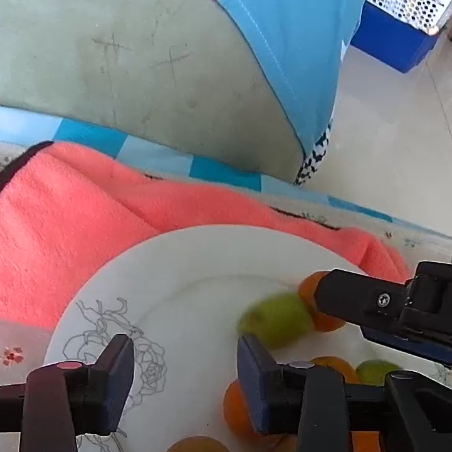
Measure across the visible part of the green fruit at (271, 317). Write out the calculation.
Actual size ~ 2.6 cm
Opposite edges: (262, 300), (285, 345)
Apparent size = sqrt((285 - 262)**2 + (345 - 300)**2) = 51 px
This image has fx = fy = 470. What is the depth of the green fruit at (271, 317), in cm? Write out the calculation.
Depth = focal length * actual size / apparent size = 470 * 2.6 / 51 = 24.0 cm
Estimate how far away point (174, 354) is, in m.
0.22
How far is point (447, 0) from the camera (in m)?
1.24
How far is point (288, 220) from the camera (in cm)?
29.5
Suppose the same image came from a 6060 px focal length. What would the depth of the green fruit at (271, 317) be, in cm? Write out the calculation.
Depth = focal length * actual size / apparent size = 6060 * 2.6 / 51 = 308.9 cm
